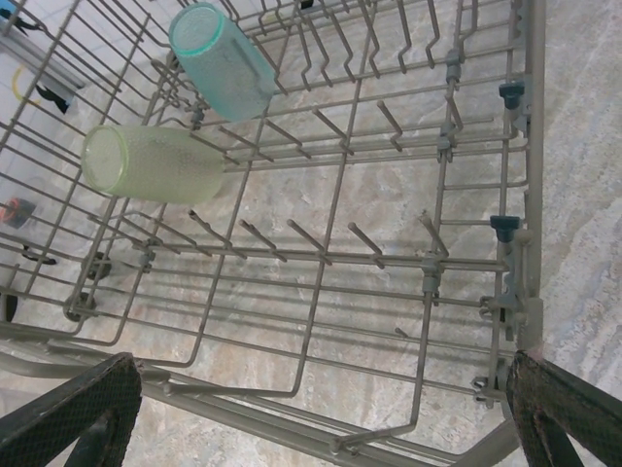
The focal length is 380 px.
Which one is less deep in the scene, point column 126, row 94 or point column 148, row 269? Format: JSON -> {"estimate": "point column 148, row 269"}
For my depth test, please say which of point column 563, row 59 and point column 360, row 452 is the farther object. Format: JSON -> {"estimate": "point column 563, row 59"}
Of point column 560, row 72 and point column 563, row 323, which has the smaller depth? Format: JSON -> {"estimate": "point column 563, row 323"}
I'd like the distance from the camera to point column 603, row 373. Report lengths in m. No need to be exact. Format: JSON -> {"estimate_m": 0.23}
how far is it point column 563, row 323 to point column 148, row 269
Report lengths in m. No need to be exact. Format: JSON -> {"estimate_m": 0.40}
